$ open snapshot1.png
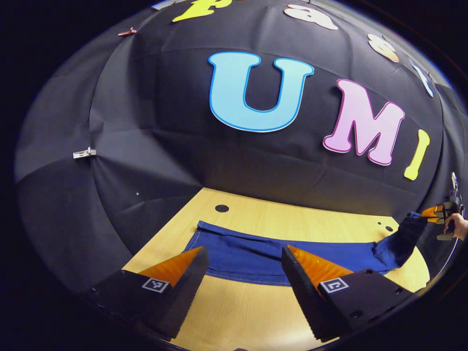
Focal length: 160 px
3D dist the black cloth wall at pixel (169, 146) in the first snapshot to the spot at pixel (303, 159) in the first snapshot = 529 millimetres
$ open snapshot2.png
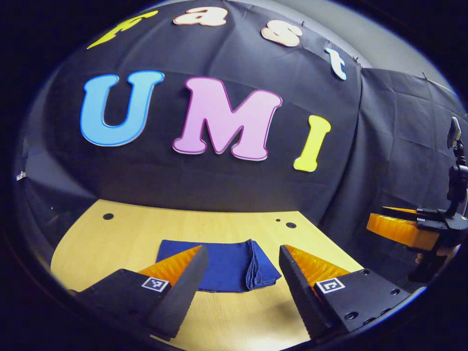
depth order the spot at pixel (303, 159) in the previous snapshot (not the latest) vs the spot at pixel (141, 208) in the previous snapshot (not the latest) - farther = The spot at pixel (141, 208) in the previous snapshot (not the latest)
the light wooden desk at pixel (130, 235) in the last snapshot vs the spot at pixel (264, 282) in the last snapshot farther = The light wooden desk at pixel (130, 235) in the last snapshot
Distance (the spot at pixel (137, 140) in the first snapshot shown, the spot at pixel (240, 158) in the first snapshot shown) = 434 millimetres
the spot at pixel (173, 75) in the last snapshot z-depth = 349 millimetres
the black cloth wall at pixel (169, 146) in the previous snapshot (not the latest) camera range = 608 millimetres
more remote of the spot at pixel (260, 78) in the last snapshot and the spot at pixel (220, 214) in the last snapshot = The spot at pixel (220, 214) in the last snapshot
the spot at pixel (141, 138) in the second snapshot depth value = 419 millimetres
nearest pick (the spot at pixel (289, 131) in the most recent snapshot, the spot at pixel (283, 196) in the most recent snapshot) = The spot at pixel (289, 131) in the most recent snapshot
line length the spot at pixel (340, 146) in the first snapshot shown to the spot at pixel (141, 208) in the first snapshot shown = 857 millimetres
